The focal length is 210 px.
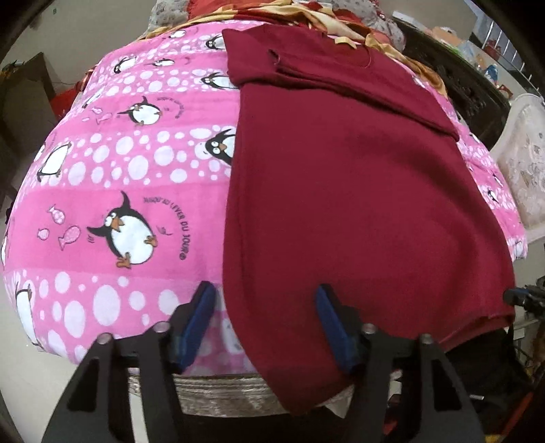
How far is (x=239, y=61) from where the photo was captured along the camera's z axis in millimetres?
204

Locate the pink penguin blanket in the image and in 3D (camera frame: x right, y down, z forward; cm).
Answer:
[112,164], at (-12.9, -5.9, 13.8)

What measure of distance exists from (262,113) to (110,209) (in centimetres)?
15.7

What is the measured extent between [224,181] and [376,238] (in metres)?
0.120

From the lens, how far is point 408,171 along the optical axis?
176 millimetres

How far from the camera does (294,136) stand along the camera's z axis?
0.551 feet

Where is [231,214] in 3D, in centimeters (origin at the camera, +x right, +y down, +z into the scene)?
(-2.0, -1.2, 13.2)

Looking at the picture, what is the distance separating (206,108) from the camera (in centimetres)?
18.5

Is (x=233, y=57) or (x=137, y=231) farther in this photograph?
(x=233, y=57)

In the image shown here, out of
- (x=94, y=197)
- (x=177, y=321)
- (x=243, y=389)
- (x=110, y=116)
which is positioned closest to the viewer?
(x=177, y=321)

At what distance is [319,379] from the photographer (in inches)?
3.74

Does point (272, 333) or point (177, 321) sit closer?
point (177, 321)

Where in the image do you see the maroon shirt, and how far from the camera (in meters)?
(341, 191), 0.149 meters

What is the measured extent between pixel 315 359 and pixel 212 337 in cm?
6.0

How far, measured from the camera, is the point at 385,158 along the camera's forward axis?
176 millimetres

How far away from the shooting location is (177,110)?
177 mm

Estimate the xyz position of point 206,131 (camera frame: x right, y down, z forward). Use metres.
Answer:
(-0.052, -0.093, 0.170)

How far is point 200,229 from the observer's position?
13.2 cm

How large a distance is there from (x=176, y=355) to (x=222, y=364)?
0.165 feet
